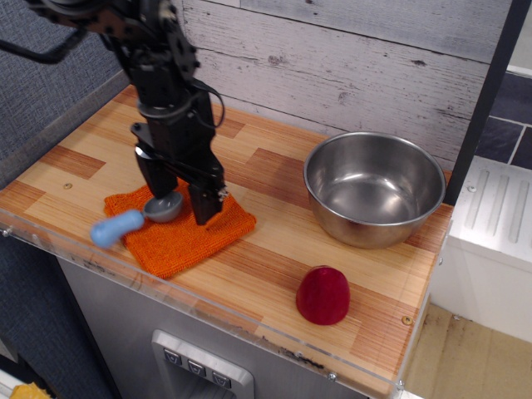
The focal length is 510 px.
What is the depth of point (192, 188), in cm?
39.7
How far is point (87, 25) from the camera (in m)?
0.291
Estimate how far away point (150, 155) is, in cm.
43.1
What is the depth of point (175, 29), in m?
0.331
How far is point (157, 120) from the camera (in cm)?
37.7
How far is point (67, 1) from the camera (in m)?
0.244
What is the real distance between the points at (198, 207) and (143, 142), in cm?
7.6
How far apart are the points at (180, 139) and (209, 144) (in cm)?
2.6
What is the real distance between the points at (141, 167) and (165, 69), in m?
0.119
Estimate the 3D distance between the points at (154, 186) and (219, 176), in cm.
8.7
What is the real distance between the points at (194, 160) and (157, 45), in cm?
8.8
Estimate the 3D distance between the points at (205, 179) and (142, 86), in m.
0.084
